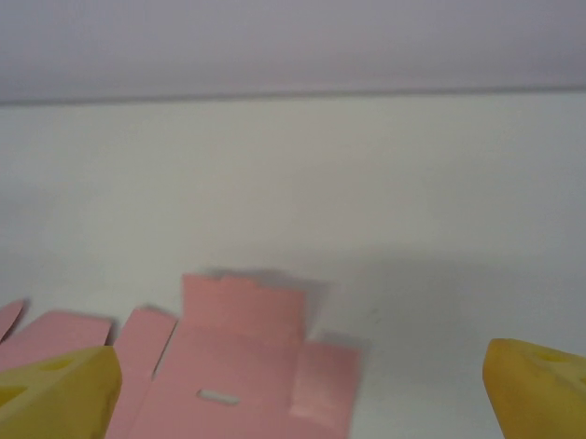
Prompt: Tell me the distance from the viewpoint to the paper box near (238, 363). Give it in inches. No need to be exact. Tell me briefly.
Response: Around 10 inches.

Prompt: Calculate the distance from the spot at (562, 76) to the paper box near (238, 363). Give it in inches. No need to be exact. Tell me briefly.
Response: Somewhere around 16 inches.

Prompt: Camera-wise, the spot at (135, 333) or the spot at (562, 76), which is closer? Answer in a sentence.
Response: It looks like the spot at (135, 333) is nearer.

Prompt: Find the distance between the spot at (567, 411) and the camera. Give it in inches. No need to be exact. Answer in a sentence.
Response: It's about 3 inches away.

Prompt: camera to the spot at (351, 12) distance pls
Give it in inches. No need to be exact. Tell me briefly.
Response: Depth: 15 inches.

Prompt: Figure out the depth difference between the spot at (198, 102) and the closer spot at (331, 28)
Give it in inches. No need to be exact. Tell me briefly.
Response: Estimated 3 inches.

Prompt: Distance of the spot at (331, 28) relative to the spot at (135, 333)? Give it in inches. No need to be exact. Tell me briefly.
Response: Approximately 14 inches.

Prompt: Any idea how far the spot at (198, 102) is from the spot at (567, 411)? Give it in inches. No need to be exact. Answer in a sentence.
Response: My estimate is 18 inches.

